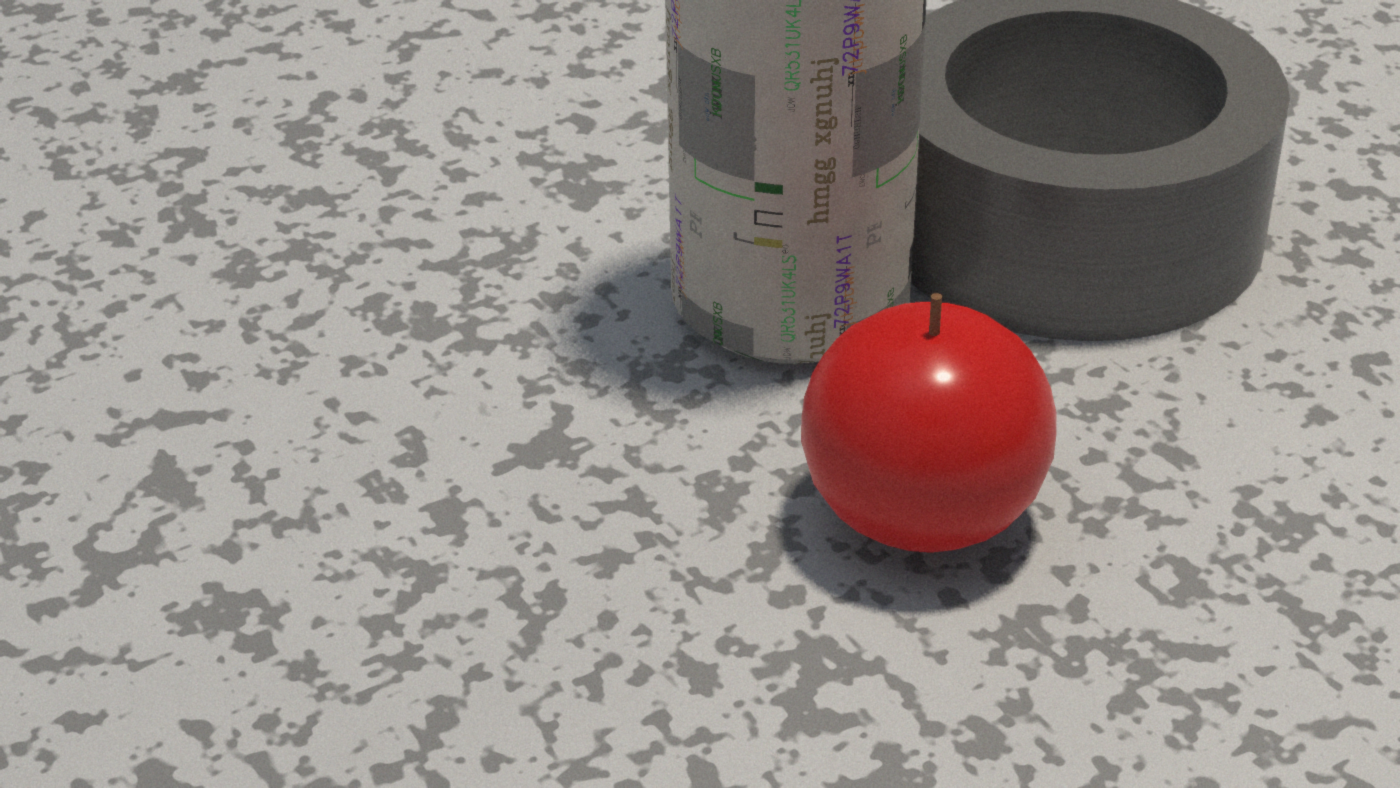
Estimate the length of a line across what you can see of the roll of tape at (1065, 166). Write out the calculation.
Physical span ≈ 9.5 cm
Endpoints: (918, 158), (1276, 178)
Span in the image = √((1276 - 918)² + (178 - 158)²) = 359 px
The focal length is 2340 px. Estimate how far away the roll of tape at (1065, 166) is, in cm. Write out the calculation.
Depth = focal length × physical span / span in the image = 2340 × 9.5 / 359 = 61.9 cm
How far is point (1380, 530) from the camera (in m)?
0.562
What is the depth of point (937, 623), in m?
0.538
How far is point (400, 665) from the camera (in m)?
0.529
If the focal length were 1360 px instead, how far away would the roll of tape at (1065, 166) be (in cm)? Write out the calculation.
Depth = focal length × physical span / span in the image = 1360 × 9.5 / 359 = 36.0 cm
